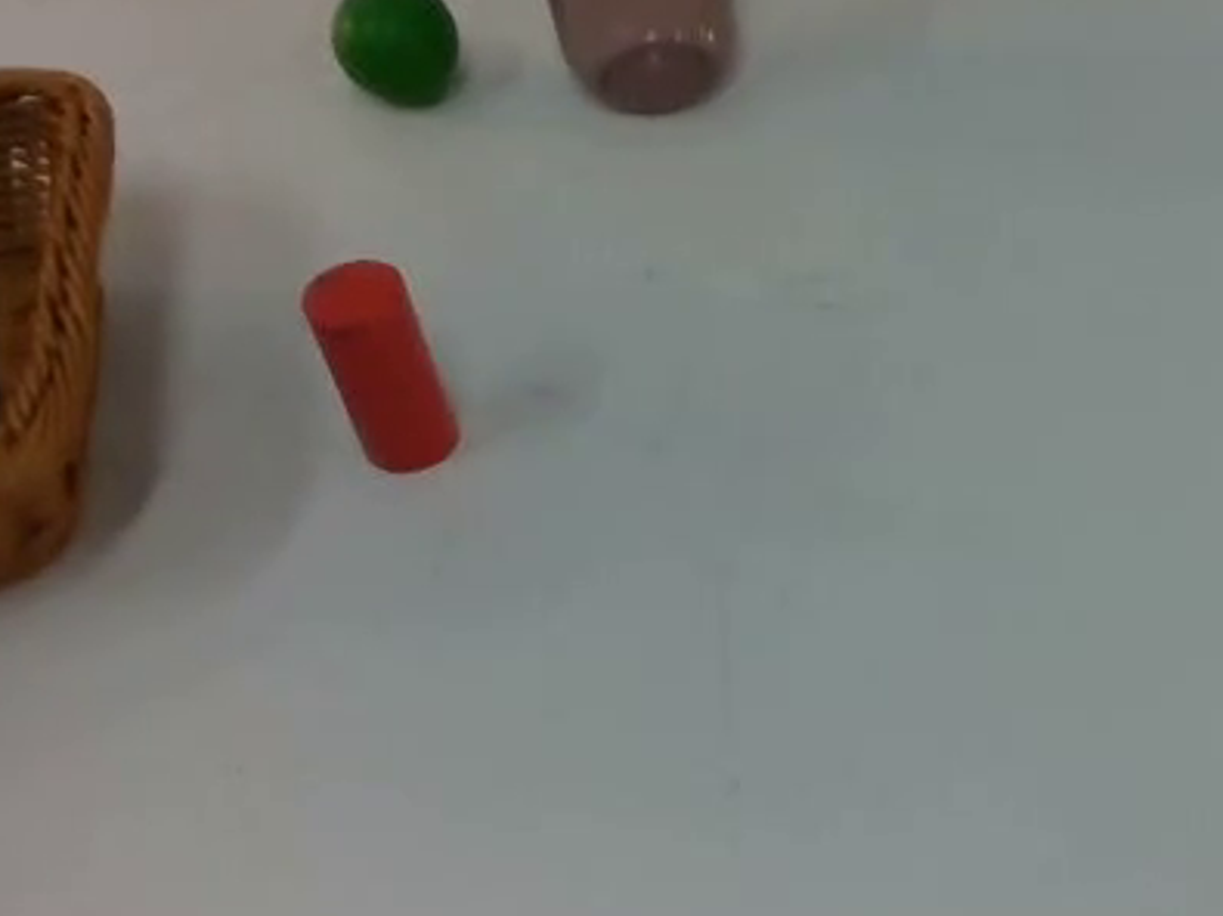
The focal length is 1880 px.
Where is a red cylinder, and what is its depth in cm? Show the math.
Location: (363, 314)
Edges: (342, 264), (419, 469)
Size in the image = √((419 - 342)² + (469 - 264)²) = 219 px
Real size ≈ 6.5 cm
Distance = focal length · real size / size in the image = 1880 · 6.5 / 219 = 55.8 cm
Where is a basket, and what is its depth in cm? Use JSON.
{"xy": [4, 150], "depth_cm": 61.6}
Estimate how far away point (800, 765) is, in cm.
48.6
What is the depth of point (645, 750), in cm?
49.4
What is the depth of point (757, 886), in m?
0.463
